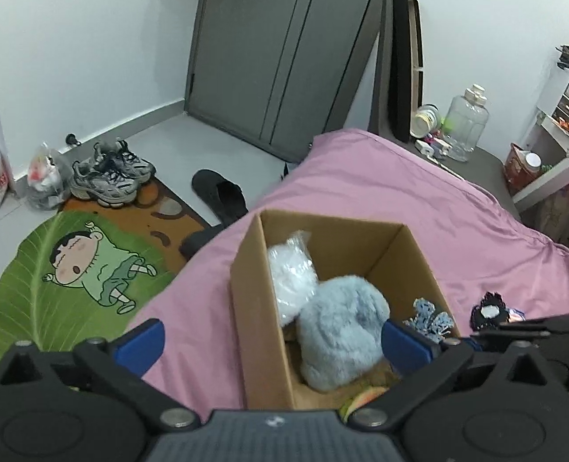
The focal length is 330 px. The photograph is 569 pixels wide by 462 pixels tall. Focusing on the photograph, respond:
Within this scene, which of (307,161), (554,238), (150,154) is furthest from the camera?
(150,154)

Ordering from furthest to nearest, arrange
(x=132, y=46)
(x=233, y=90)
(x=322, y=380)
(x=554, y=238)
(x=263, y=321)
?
(x=233, y=90) > (x=132, y=46) > (x=554, y=238) > (x=322, y=380) > (x=263, y=321)

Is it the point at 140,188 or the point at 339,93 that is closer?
the point at 140,188

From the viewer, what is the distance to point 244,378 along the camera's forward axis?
245 mm

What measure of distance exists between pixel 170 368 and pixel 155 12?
1.344m

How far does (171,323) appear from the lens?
28.3 cm

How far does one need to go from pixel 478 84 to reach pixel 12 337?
159.9 cm

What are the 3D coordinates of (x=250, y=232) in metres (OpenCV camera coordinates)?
(-0.029, 0.001, 0.279)

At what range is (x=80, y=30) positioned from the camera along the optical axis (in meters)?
0.801

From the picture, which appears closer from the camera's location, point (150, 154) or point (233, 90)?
point (150, 154)

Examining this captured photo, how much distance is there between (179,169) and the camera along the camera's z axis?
1238 mm

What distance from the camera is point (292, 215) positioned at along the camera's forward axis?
0.948 feet

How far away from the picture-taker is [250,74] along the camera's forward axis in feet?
4.334

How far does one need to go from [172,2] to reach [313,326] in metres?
1.413

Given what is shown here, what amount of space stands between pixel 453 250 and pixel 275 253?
32.9cm

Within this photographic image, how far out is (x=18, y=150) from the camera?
0.831 meters

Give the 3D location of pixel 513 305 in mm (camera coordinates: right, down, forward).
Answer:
(361, 112, 417)

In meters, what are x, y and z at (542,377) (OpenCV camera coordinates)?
(0.071, 0.039, 0.062)

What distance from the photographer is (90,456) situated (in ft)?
0.134

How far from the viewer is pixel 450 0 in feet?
2.638

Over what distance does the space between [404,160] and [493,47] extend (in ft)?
2.283

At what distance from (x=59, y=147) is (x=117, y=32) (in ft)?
1.585
